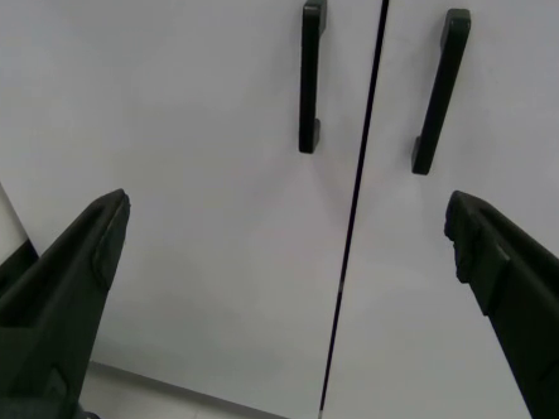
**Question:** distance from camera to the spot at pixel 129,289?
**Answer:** 52.1 cm

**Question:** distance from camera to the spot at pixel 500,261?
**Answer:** 9.8 cm

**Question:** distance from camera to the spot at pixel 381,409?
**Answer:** 53.1 cm

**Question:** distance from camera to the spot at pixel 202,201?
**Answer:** 38.2 cm

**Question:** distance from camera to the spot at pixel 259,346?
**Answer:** 51.4 cm

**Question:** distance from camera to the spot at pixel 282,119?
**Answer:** 30.7 cm

